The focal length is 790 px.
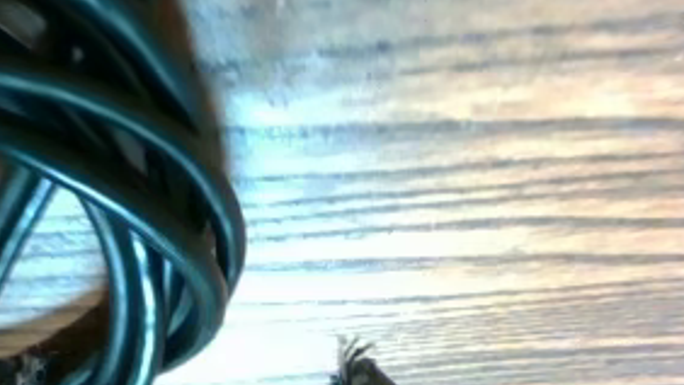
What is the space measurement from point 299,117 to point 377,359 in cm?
6.7

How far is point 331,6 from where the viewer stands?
0.102m

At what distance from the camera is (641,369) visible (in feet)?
0.610

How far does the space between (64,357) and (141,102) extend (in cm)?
6.4

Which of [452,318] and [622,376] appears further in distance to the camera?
[622,376]

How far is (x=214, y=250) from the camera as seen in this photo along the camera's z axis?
117 millimetres

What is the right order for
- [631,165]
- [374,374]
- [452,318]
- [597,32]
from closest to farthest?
[374,374] → [597,32] → [631,165] → [452,318]

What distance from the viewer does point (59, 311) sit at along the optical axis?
0.131m

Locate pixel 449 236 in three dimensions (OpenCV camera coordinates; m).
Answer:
(0.017, 0.007, 0.140)

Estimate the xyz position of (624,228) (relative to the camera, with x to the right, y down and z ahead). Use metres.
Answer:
(0.048, 0.006, 0.148)

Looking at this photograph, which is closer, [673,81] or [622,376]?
[673,81]

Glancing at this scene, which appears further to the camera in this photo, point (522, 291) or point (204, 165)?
point (522, 291)

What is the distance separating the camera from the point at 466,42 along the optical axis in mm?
111

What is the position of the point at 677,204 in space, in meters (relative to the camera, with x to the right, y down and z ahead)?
(0.056, 0.002, 0.147)

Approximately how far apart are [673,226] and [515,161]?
3.8 cm

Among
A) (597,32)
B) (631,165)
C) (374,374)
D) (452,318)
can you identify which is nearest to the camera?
(374,374)

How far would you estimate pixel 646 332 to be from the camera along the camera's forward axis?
0.175 metres

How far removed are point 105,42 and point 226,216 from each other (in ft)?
0.107

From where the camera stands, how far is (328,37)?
0.345ft

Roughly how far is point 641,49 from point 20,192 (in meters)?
0.090

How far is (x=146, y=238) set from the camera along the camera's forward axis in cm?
10.4

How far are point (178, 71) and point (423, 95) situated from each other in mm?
38

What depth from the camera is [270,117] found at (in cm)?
11.3
